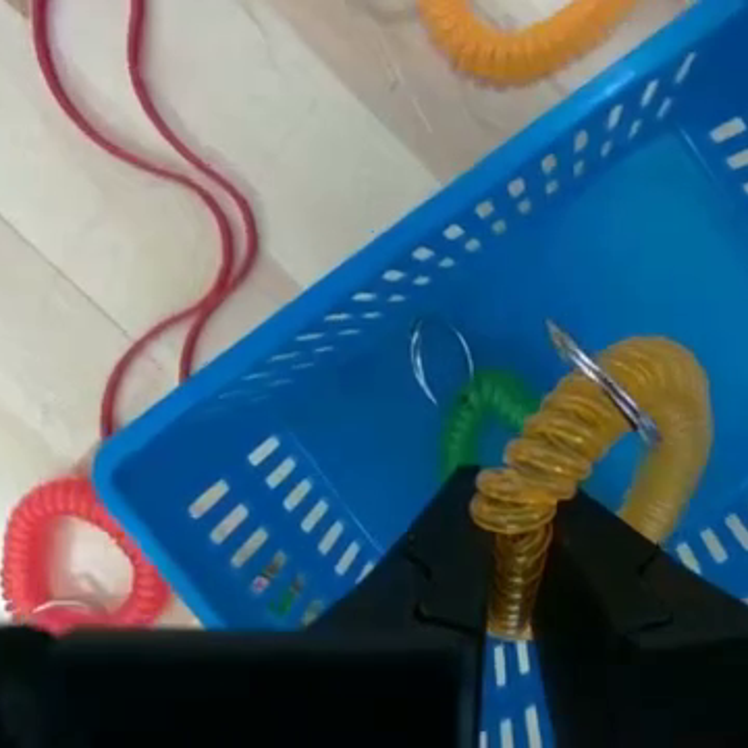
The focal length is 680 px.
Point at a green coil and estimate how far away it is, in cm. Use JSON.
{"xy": [497, 402], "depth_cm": 16.8}
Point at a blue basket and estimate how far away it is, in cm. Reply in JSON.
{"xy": [724, 208], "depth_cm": 16.0}
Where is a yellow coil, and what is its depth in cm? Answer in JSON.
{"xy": [576, 426], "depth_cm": 8.6}
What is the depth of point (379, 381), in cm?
17.7
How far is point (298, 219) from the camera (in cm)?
17.1
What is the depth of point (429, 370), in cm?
17.5
